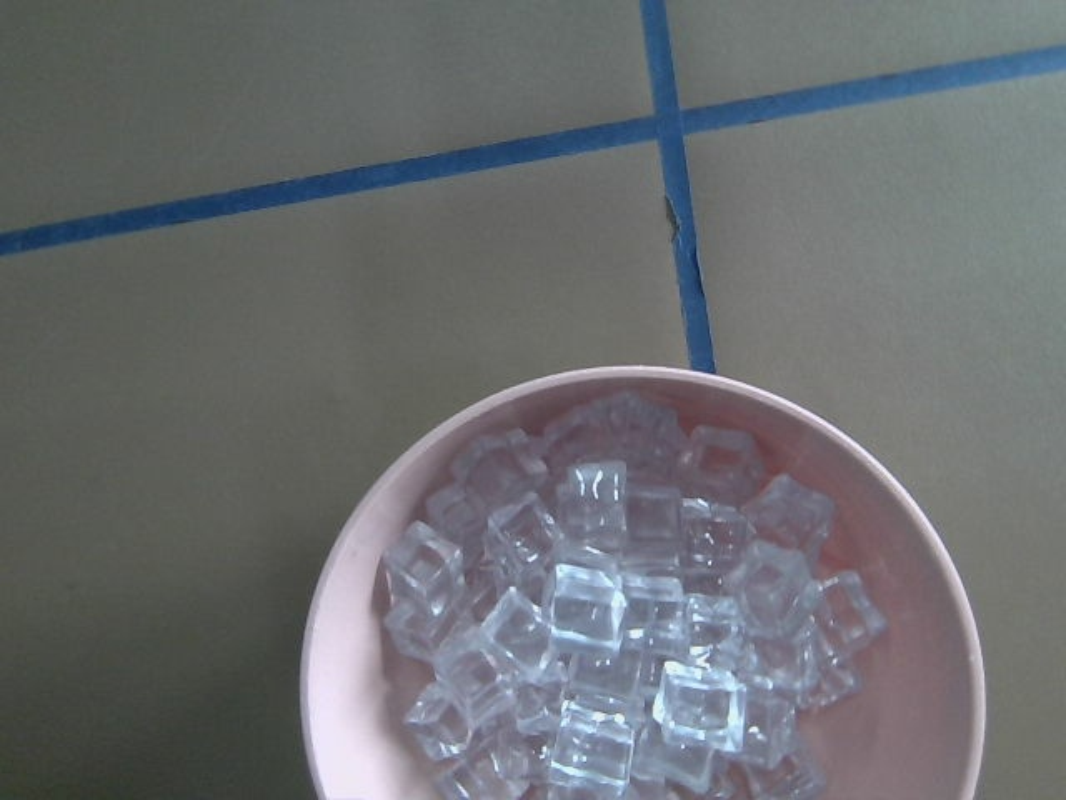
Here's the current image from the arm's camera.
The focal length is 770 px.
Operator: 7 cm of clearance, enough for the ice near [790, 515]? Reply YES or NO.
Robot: YES
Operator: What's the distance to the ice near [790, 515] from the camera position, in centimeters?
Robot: About 27.0 cm from the camera.
